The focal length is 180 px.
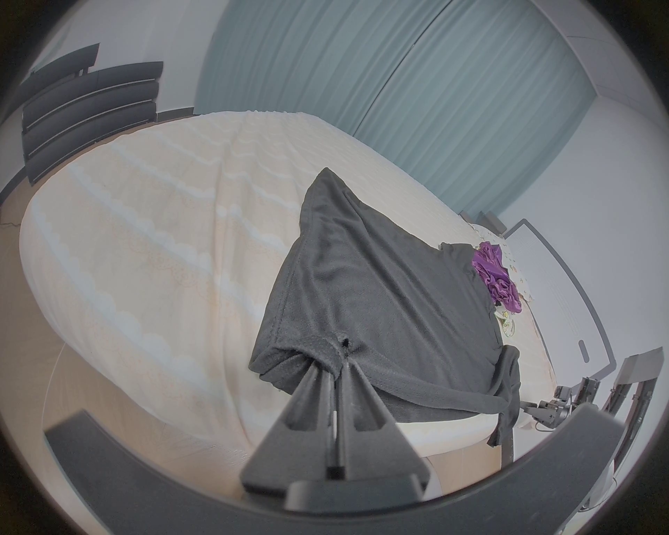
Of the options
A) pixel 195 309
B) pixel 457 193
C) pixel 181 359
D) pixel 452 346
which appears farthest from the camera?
pixel 457 193

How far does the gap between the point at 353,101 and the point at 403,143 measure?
0.528 metres

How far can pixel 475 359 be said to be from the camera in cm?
23.0

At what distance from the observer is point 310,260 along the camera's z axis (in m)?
0.196

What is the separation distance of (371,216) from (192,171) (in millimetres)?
307

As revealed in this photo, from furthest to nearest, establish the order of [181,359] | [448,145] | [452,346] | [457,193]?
[457,193], [448,145], [452,346], [181,359]

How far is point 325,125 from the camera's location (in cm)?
91.3

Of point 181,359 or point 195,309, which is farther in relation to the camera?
point 195,309

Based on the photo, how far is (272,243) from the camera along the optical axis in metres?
0.192

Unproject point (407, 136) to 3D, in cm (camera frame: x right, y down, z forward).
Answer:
(60.6, -107.4, 122.4)

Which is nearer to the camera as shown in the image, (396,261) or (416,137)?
(396,261)

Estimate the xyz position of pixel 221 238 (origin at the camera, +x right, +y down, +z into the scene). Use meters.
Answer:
(-0.111, -0.028, 0.161)

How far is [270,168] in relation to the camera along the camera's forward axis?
0.290m

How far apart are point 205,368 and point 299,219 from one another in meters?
0.197

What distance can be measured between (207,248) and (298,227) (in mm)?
112

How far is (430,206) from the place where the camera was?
813 mm

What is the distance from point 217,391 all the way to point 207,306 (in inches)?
2.46

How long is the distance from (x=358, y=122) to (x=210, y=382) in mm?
1698

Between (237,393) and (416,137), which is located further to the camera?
(416,137)

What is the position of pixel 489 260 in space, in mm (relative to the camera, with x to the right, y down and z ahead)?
(547, -25, 514)

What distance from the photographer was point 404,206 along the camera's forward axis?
1.746 feet

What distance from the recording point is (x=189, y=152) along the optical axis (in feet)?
0.692

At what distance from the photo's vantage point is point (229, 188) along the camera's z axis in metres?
0.207
